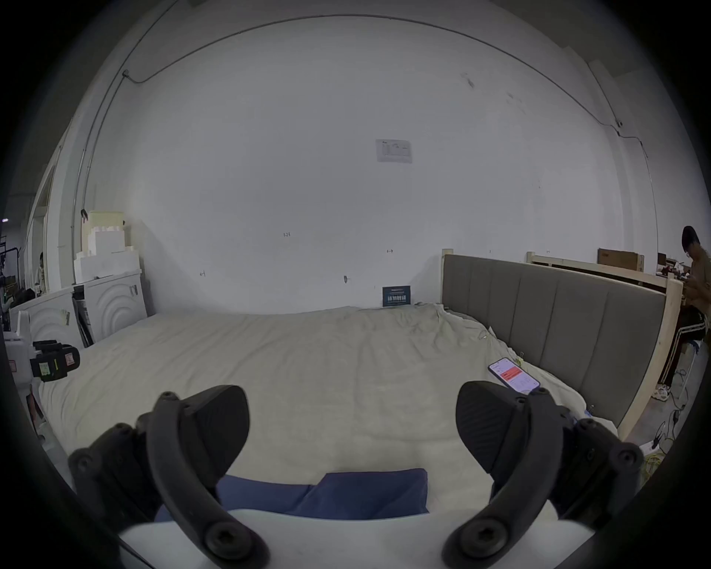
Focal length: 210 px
Q: Which is nearer to us in this shot, pixel column 355, row 435 or pixel column 520, row 246? Use a full sentence.
A: Checking pixel column 355, row 435 against pixel column 520, row 246, the one with less depth is pixel column 355, row 435.
Q: What distance separates pixel column 234, row 368 from the camera? Use a full sentence.
A: The camera is separated from pixel column 234, row 368 by 0.576 m.
Q: Pixel column 230, row 405 and pixel column 285, row 321: how much farther off is the second one? Use a full sentence.
A: Pixel column 285, row 321 is farther from the camera than pixel column 230, row 405 by 0.974 m.
Q: Estimate how far pixel column 520, row 246 lies from pixel column 244, row 185 in the physical scene. Use a full sentence.
A: The distance of pixel column 244, row 185 from pixel column 520, row 246 is about 1.993 m.
Q: Depth estimate for pixel column 269, row 242, please. Use a full sentence.
A: Pixel column 269, row 242 has a depth from the camera of 1.188 m.
